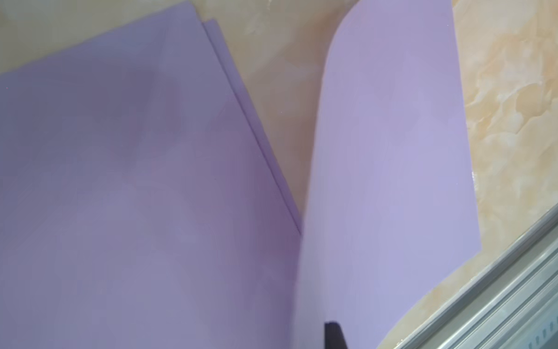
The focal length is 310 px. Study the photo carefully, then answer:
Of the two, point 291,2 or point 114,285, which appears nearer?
point 291,2

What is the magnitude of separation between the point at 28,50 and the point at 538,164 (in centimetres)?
31.0

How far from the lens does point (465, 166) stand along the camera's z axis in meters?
0.18

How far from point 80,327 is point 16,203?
2.41 inches

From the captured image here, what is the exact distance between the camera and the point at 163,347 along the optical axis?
0.18 metres

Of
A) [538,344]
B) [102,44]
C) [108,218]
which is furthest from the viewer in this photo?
[538,344]

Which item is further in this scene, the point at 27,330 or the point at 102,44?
the point at 27,330

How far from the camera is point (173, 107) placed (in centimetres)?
14.0

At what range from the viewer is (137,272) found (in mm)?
159

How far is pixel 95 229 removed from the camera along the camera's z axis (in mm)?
148

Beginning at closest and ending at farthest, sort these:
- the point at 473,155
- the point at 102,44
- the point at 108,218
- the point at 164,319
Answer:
the point at 102,44
the point at 108,218
the point at 164,319
the point at 473,155

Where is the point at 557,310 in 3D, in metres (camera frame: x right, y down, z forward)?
(0.299, 0.137, 0.296)

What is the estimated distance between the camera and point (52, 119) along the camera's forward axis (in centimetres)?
13.0

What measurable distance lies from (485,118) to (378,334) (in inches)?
6.21

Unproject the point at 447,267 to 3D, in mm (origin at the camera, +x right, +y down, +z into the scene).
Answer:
(126, 65, 218)

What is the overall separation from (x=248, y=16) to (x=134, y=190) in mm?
86

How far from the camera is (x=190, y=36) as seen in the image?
132mm

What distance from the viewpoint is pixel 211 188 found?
15.5 cm

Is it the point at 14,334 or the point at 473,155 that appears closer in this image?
the point at 14,334

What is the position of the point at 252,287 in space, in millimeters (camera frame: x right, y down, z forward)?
(-13, 58, 180)

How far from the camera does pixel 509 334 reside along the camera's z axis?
0.922 ft

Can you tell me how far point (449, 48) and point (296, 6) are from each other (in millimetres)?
88

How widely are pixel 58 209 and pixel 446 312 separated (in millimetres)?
268
